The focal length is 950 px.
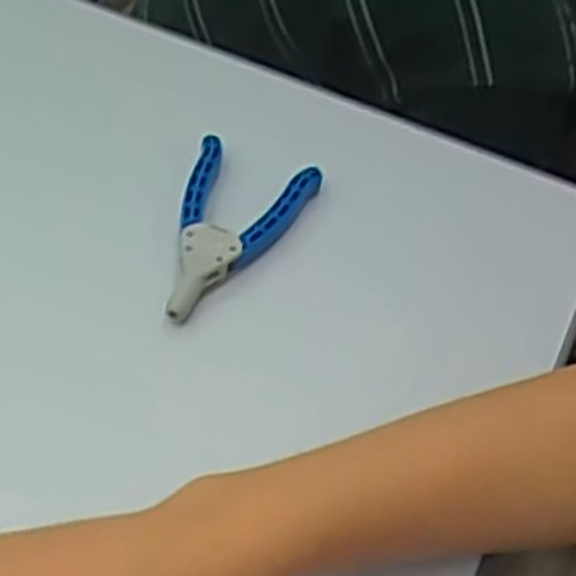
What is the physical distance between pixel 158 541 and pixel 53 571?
0.038 metres

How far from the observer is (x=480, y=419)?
39.5 centimetres

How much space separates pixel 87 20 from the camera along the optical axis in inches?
23.85

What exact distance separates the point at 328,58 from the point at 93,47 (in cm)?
16.5

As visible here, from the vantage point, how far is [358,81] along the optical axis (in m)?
0.669

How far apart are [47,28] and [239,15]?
192 millimetres

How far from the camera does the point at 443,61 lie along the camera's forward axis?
650 mm

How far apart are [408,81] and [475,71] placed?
0.046 meters

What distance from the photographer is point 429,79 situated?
65.7 centimetres

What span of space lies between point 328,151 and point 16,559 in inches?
14.14

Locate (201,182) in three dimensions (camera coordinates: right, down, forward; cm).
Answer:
(-4.8, -5.7, 51.7)

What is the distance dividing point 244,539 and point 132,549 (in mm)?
39

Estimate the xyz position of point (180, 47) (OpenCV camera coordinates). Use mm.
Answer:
(-69, -153, 610)

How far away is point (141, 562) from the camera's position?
0.314m

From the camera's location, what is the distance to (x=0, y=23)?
0.587 m

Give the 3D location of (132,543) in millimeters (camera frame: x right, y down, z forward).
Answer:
(-54, 88, 321)

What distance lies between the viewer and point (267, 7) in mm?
697

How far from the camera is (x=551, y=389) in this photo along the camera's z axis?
0.416 meters
